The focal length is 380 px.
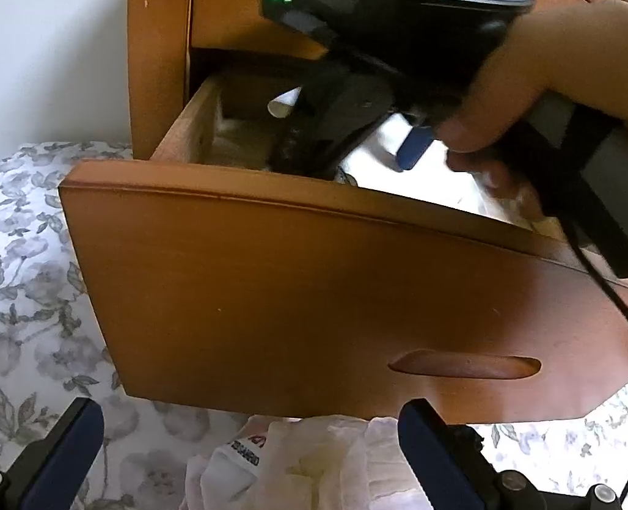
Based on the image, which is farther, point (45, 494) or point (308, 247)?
point (308, 247)

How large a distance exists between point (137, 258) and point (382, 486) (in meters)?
0.18

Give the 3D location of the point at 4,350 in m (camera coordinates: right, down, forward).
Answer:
(-0.326, 0.095, 0.288)

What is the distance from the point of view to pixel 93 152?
60.1cm

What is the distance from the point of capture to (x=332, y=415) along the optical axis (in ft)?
0.67

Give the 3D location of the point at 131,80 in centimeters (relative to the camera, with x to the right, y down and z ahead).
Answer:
(-13.6, -14.3, 24.8)

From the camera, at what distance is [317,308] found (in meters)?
0.14

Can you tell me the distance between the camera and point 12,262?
374mm

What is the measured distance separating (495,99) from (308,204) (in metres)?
0.07

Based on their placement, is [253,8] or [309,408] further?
[253,8]

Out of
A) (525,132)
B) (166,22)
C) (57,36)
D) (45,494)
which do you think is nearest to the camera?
(45,494)

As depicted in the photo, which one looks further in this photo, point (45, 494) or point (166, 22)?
point (166, 22)

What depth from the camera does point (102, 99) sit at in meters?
0.59

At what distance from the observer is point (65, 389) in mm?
283

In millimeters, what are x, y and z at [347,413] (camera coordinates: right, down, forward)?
(22, 92, 206)

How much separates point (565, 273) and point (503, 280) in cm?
3.3

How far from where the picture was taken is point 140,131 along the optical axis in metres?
0.28

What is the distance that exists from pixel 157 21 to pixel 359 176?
0.19 meters

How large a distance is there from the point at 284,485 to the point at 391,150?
9.69 inches

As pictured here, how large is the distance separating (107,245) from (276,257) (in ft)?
0.19

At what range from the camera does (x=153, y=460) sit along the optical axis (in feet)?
0.86

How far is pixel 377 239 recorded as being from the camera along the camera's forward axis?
121mm

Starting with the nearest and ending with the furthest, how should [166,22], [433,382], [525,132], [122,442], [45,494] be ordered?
[45,494] → [525,132] → [433,382] → [166,22] → [122,442]
